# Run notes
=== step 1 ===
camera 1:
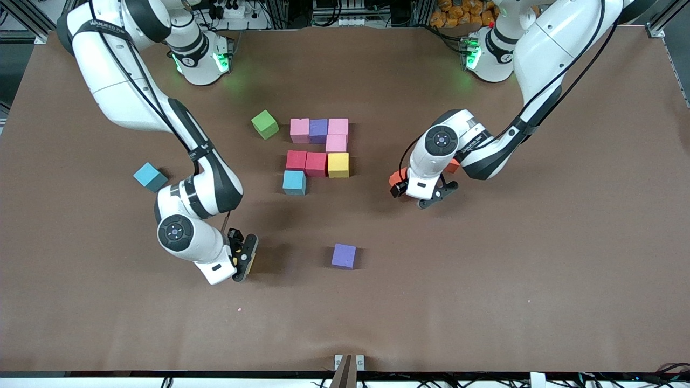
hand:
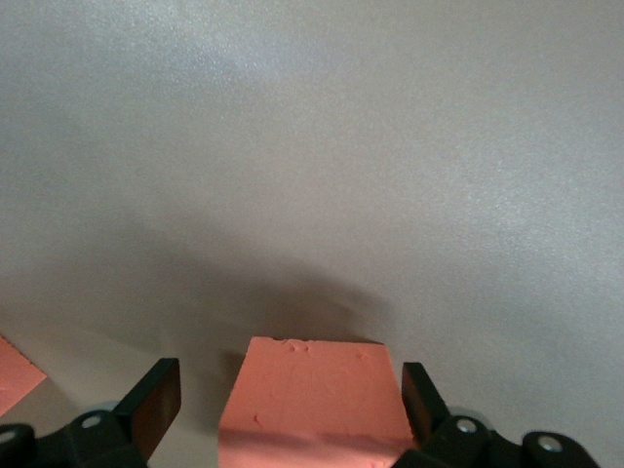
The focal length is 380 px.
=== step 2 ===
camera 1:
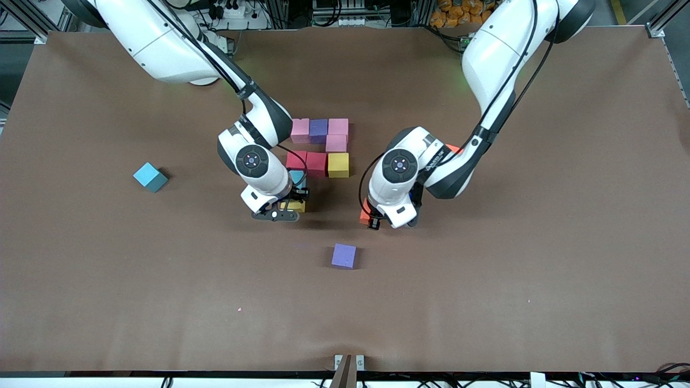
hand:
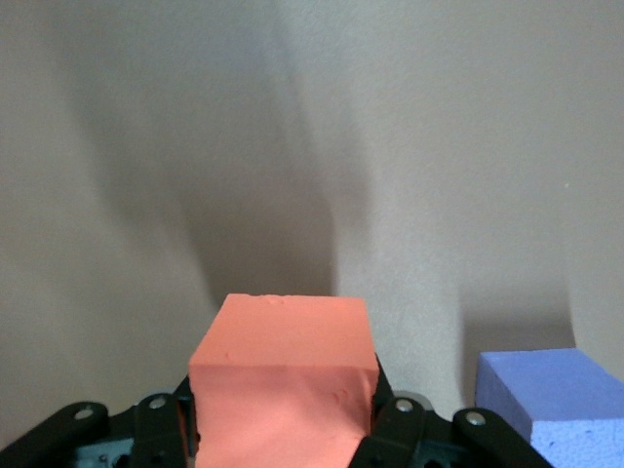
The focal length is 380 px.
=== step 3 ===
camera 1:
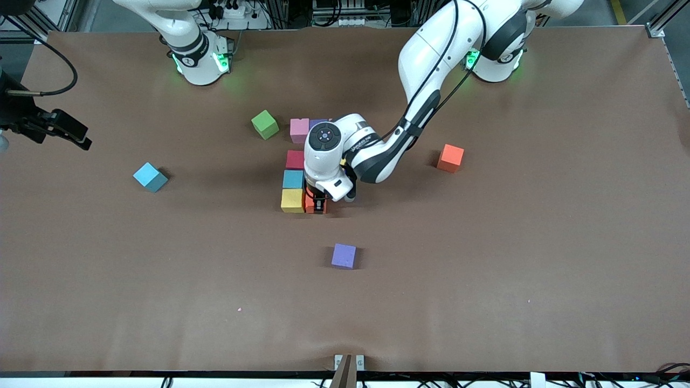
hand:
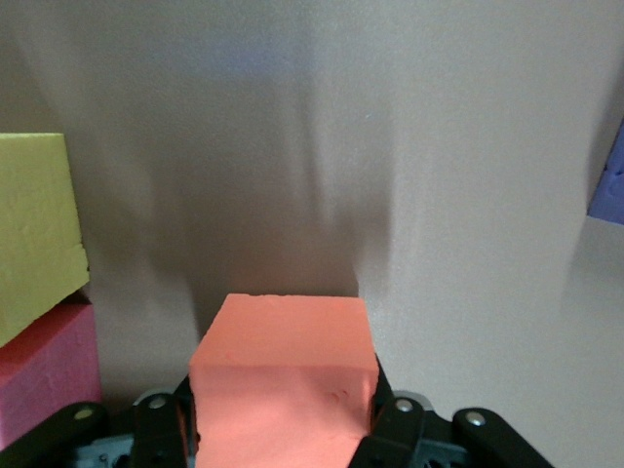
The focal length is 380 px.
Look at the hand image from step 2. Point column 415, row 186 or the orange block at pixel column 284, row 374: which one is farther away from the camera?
Point column 415, row 186.
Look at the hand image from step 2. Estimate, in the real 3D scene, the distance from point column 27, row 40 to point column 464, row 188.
Around 23.6 cm.
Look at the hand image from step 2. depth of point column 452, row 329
Around 22.2 cm.
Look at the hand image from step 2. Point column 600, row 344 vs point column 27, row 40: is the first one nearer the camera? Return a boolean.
False
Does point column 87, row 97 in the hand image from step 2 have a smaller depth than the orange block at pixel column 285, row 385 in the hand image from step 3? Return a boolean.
False
